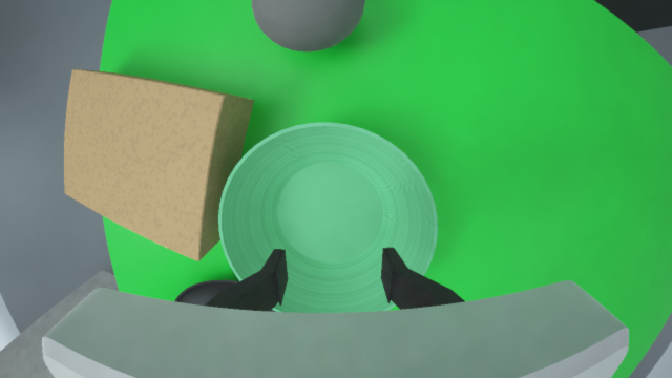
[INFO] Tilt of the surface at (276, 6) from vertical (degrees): 54
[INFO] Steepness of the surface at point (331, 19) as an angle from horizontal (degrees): 52
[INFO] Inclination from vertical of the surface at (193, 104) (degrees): 90
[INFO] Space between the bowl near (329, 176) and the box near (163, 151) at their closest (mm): 7
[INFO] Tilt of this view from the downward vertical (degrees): 15
